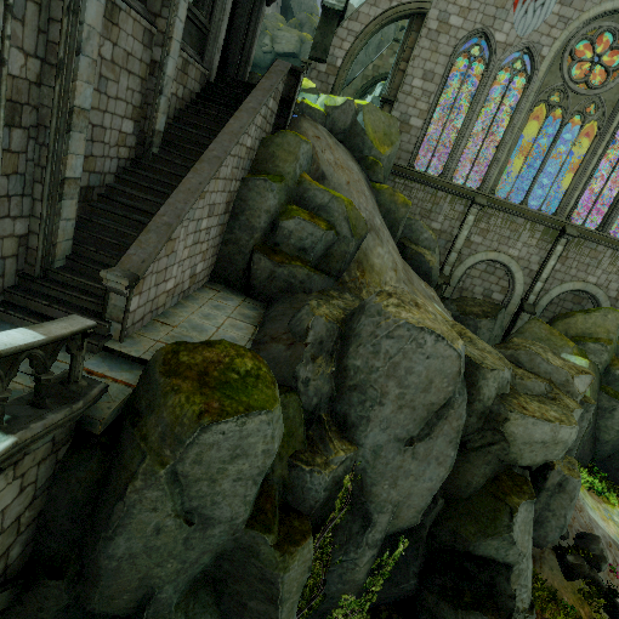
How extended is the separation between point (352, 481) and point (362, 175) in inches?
495

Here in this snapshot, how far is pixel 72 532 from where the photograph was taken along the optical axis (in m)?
5.77

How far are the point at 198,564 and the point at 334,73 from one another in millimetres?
21297

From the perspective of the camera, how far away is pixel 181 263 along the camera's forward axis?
9.33 m

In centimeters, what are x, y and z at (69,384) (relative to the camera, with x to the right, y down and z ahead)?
(-354, 109, 561)

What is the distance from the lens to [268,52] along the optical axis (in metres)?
38.5

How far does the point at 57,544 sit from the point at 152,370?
283 cm

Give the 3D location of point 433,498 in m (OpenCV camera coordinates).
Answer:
(2.96, 4.51, 9.50)

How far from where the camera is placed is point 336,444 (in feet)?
26.3

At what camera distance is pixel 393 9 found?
18.7 metres

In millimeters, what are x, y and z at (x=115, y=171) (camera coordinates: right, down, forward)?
(-4819, -3428, 9416)

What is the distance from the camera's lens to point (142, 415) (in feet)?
19.5

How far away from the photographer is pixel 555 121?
35.3 metres

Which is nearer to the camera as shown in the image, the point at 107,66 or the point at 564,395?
the point at 107,66

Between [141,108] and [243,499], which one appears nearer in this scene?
[243,499]

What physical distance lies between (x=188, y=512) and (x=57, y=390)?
8.90 ft

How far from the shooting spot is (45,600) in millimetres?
5680

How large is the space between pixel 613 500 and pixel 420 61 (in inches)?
877

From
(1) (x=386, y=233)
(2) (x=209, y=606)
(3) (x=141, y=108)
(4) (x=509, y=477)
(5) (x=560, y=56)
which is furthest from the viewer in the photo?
(5) (x=560, y=56)

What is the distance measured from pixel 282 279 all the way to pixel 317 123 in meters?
7.79

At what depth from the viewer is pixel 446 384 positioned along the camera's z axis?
8221 mm

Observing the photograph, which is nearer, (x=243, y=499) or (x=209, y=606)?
(x=243, y=499)

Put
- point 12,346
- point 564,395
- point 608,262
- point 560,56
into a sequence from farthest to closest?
point 608,262 → point 560,56 → point 564,395 → point 12,346
